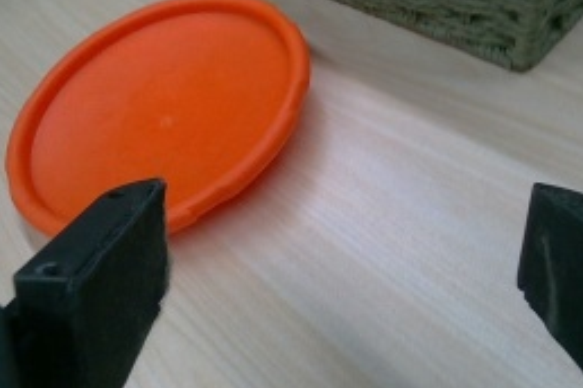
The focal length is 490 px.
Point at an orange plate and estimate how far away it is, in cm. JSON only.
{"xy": [168, 102], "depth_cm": 24.6}
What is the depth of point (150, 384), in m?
0.168
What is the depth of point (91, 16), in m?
0.329
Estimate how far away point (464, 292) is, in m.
0.164
